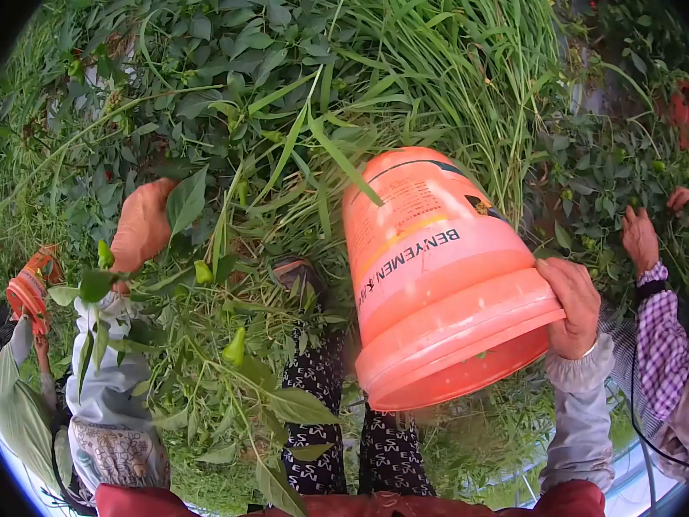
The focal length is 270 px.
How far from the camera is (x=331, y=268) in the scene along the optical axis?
2.238ft

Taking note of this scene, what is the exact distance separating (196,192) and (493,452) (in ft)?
4.020

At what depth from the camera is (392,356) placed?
0.235 metres

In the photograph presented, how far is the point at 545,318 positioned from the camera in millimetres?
184

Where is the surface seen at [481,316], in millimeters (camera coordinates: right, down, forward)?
(115, 49, 199)

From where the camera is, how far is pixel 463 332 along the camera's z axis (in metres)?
0.202

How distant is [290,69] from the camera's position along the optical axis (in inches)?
12.64

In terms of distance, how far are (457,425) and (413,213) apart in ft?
3.017

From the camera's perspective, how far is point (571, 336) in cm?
18.6

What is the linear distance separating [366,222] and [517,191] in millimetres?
298

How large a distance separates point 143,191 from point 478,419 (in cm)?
114.7

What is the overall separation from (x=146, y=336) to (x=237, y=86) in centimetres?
28.6

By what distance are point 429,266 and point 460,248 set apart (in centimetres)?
3.9

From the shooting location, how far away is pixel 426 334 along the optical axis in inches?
8.49

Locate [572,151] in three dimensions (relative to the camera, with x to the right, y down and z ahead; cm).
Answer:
(43.7, -20.8, 33.5)

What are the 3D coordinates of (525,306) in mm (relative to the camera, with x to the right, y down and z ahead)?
(163, 43, 195)

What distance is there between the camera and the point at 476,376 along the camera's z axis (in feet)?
1.374

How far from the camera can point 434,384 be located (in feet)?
1.395
